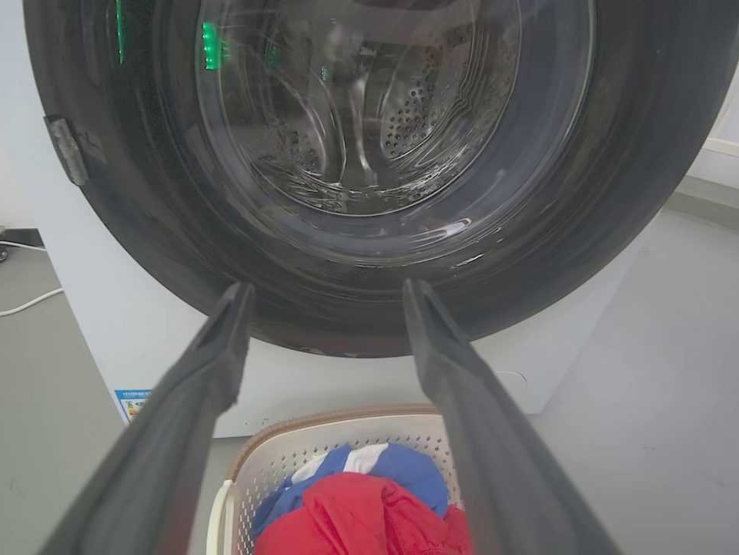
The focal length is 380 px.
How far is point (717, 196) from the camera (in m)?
1.416
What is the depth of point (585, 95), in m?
0.296
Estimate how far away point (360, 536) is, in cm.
34.8
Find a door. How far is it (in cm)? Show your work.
Pixel: (127, 200)
Edges: (69, 179), (682, 179)
Apparent size = 682 - 69 = 613 px
Physical size: about 47.5 cm
Depth = focal length * physical size / apparent size = 380 * 47.5 / 613 = 29.4 cm
